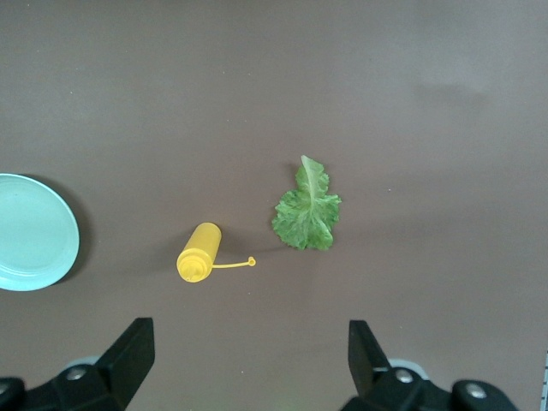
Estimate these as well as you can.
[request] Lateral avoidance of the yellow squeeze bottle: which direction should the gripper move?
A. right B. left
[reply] A
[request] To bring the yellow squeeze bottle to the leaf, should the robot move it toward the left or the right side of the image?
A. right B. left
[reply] A
